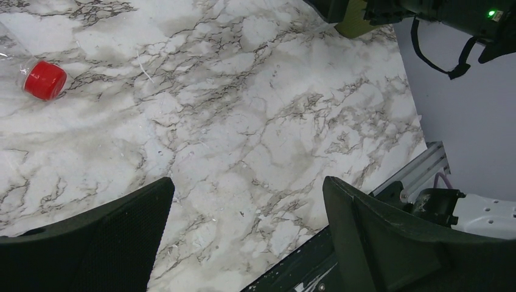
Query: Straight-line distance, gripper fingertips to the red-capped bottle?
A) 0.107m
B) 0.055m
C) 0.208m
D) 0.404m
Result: C)
